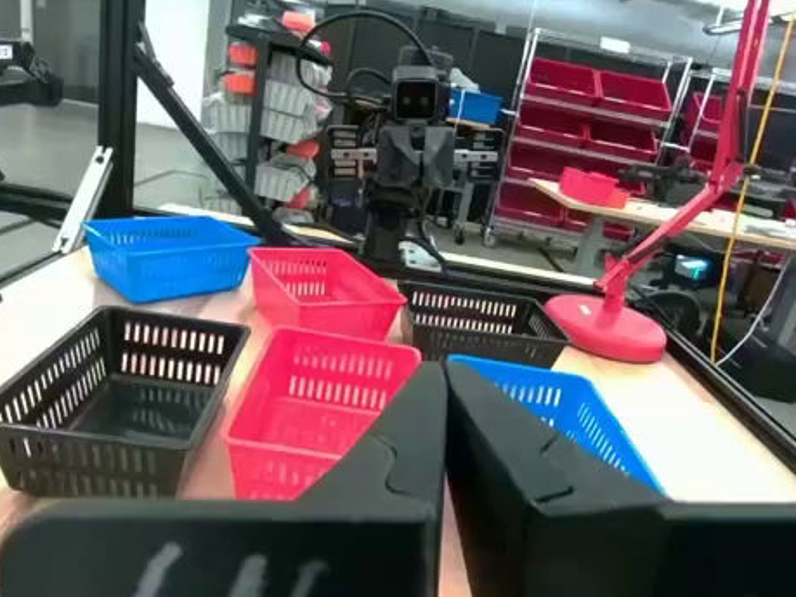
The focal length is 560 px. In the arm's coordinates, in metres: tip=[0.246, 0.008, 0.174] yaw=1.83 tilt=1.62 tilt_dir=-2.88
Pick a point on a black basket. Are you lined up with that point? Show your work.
Black basket: at (73, 408)
Spot straight below the gripper: below the image
Offset right in the image ≈ -0.185 m
Offset up in the image ≈ 0.219 m
Image right, in the arm's axes = (cos(yaw), sin(yaw)) = (cos(1.83), sin(1.83)) = (-0.256, 0.967)
Image up, in the arm's axes = (-sin(yaw), cos(yaw)) = (-0.967, -0.256)
Move = offset right × image right + offset up × image up = -0.185 × (-0.256, 0.967) + 0.219 × (-0.967, -0.256) = (-0.164, -0.235) m
Target = tip + move = (0.246, 0.008) + (-0.164, -0.235) = (0.082, -0.227) m
Length of the move = √((-0.164)² + (-0.235)²) = 0.287 m
Lined up (within 0.02 m)? 0.287 ≥ 0.02, so no
